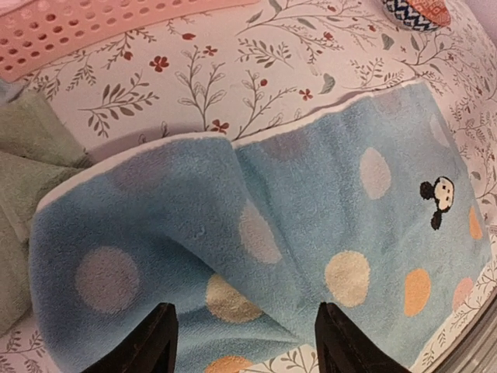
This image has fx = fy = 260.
<question>What about the sage green cloth near (x=40, y=155), within 10cm of the jaw tips?
[A] No
[B] Yes</question>
<answer>[A]</answer>
<question>What about the pink perforated plastic basket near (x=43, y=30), within 54cm of the jaw tips?
[A] No
[B] Yes</question>
<answer>[B]</answer>
